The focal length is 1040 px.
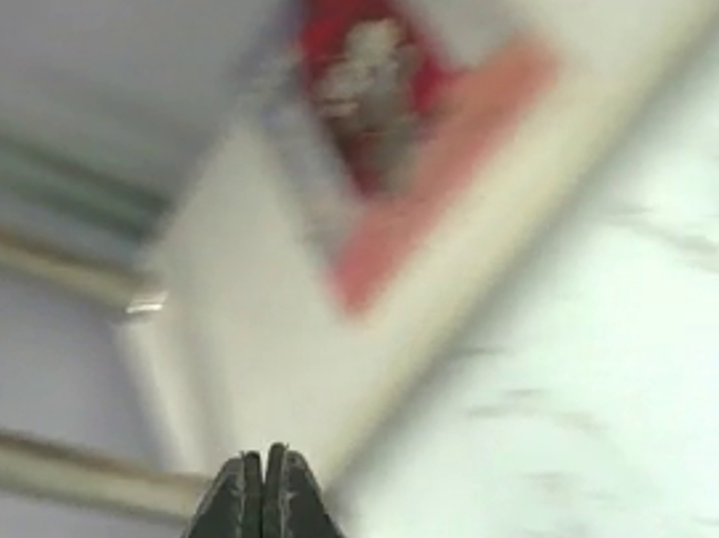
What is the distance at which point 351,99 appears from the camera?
45.8 centimetres

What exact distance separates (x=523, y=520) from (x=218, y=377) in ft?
0.51

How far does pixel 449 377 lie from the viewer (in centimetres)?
46.6

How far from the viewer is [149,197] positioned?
66.7cm

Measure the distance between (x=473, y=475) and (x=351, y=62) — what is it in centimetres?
18.7

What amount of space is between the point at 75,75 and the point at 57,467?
0.28 metres

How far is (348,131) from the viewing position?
453mm

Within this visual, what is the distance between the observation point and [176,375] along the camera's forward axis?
1.657 ft

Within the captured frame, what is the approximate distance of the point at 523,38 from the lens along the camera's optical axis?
1.295ft

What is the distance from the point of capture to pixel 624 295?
41.6cm

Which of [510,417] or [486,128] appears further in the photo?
[510,417]

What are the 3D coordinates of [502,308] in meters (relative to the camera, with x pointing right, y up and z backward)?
(0.061, -0.018, -0.457)

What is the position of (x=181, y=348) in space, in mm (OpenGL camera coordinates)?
(-88, -40, -508)

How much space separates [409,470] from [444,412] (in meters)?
0.03

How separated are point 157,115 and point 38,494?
29.7cm

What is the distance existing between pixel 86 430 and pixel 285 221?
16.0cm

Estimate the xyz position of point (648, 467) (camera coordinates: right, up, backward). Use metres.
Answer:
(0.105, -0.073, -0.385)

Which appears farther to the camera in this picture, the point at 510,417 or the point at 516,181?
the point at 510,417

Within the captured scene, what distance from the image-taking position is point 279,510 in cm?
11.7

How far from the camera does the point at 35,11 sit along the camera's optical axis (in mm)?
553
